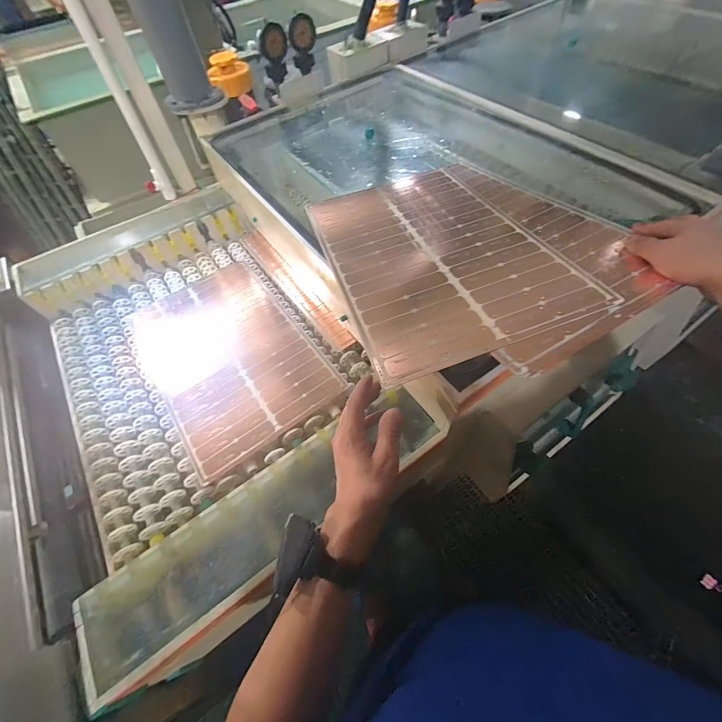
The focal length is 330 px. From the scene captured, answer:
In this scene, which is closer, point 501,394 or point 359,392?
point 359,392

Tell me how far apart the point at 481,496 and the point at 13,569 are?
0.89 m

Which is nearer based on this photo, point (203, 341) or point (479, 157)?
point (203, 341)

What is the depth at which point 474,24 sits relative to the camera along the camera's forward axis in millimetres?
1071

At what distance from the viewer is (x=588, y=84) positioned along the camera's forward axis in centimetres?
111.8

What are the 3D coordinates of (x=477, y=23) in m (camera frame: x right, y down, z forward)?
(0.376, -1.088, 1.074)

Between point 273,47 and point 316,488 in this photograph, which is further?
point 273,47

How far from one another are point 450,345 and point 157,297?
0.75m

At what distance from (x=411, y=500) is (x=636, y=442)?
3.350 ft

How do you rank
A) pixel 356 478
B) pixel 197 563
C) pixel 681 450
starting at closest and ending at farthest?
pixel 356 478 < pixel 197 563 < pixel 681 450

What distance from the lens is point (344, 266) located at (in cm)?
53.8

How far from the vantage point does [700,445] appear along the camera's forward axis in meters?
1.17

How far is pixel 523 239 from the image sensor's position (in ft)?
1.67

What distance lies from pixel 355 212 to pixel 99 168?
1.93 meters

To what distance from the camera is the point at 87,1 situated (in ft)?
2.05

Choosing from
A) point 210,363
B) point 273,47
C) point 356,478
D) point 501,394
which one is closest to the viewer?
point 356,478

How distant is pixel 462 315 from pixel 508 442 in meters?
0.30

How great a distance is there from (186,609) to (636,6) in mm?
1965

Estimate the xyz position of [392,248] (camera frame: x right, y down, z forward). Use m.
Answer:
(0.053, -0.186, 0.552)

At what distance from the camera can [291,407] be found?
631mm

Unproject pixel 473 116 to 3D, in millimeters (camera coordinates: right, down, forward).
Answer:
(286, -621, 846)

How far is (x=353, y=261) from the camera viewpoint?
544mm

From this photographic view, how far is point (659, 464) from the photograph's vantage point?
1262 mm
